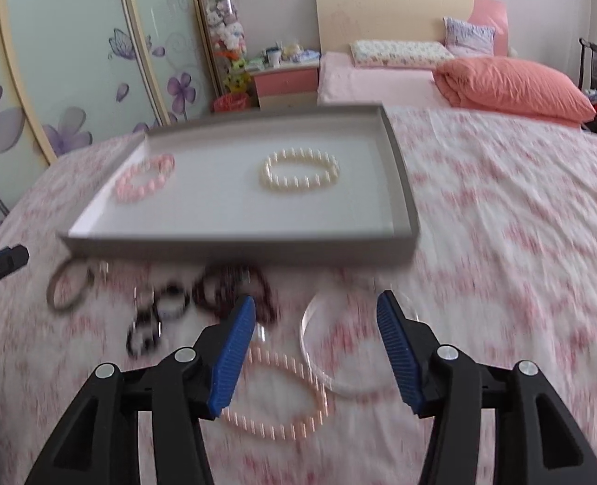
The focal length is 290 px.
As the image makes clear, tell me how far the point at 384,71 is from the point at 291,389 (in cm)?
165.7

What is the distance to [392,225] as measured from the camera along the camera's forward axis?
0.672ft

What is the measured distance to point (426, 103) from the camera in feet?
3.421

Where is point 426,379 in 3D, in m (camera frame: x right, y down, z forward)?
(0.034, 0.039, 0.067)

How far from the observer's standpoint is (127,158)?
31.9 centimetres

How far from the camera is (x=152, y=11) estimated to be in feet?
3.531

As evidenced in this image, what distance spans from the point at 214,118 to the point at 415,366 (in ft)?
1.147

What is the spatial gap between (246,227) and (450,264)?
0.156m

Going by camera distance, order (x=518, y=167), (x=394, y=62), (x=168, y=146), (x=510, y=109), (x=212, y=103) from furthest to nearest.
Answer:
(x=212, y=103)
(x=394, y=62)
(x=510, y=109)
(x=168, y=146)
(x=518, y=167)

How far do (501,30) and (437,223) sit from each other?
235.4 cm

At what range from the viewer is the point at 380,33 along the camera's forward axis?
1552 mm

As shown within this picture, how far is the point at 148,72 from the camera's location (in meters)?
1.203

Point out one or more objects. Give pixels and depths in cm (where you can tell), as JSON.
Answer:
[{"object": "small pink bead bracelet", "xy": [270, 428]}, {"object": "grey tray", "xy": [243, 244], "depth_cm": 17.5}, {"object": "clear bangle", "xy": [312, 356]}, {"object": "dark red bead bracelet", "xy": [234, 287]}, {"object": "pearl bracelet", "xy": [270, 177]}]

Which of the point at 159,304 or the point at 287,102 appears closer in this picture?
the point at 159,304

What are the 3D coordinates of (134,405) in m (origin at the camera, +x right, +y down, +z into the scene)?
(-0.049, 0.049, 0.065)

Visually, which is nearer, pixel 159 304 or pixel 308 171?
pixel 159 304

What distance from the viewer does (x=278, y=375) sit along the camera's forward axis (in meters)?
0.147

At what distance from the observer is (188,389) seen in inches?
2.64
